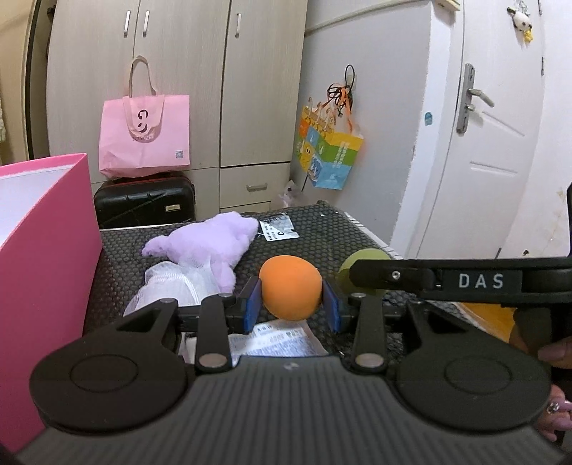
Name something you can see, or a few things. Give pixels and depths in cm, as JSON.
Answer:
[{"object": "purple plush toy", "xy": [211, 243], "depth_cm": 23.7}, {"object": "colourful bag", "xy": [328, 157], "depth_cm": 79.6}, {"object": "white door", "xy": [500, 143], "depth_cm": 75.2}, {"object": "black suitcase", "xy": [142, 204], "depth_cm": 74.0}, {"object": "orange soft ball", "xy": [290, 285], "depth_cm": 14.1}, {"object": "pink tote bag", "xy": [142, 135], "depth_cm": 74.1}]

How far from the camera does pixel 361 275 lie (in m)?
0.16

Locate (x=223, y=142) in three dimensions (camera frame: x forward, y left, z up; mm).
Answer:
(1025, 264, 315)

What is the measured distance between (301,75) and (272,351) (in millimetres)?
1198

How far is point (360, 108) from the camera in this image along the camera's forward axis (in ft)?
2.58

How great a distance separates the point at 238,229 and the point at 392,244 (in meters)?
0.60

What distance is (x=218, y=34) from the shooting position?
80.2 centimetres

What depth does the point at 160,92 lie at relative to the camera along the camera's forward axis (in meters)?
0.80

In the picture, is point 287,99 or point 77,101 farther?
point 287,99

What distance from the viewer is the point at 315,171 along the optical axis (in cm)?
84.9

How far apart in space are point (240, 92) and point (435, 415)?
3.596 ft

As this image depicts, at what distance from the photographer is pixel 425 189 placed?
0.70 metres

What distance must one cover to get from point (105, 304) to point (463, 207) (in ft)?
3.31

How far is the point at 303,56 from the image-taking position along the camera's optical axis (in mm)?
1058

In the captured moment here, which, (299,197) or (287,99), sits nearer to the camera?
(287,99)

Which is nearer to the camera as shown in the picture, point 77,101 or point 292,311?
point 292,311

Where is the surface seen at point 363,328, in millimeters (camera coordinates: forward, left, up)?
(77, -23, -34)

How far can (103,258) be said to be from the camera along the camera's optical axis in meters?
0.24
